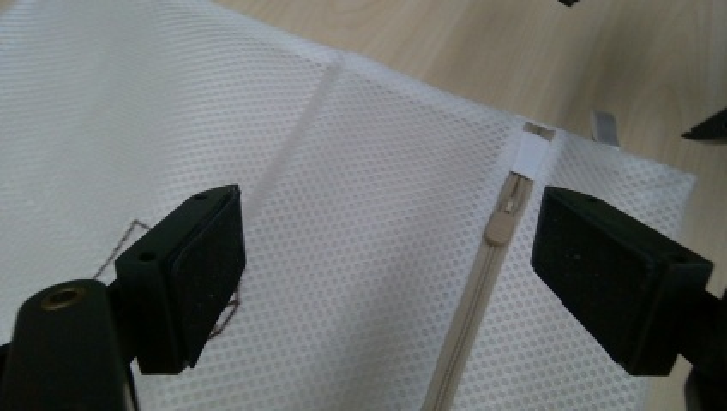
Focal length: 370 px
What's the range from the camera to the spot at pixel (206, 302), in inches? 3.2 inches
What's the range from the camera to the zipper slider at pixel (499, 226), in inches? 7.1 inches
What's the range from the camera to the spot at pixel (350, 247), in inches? 6.9 inches
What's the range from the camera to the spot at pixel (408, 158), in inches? 7.7 inches
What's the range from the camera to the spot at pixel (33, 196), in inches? 7.1 inches
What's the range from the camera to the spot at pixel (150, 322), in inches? 2.7 inches
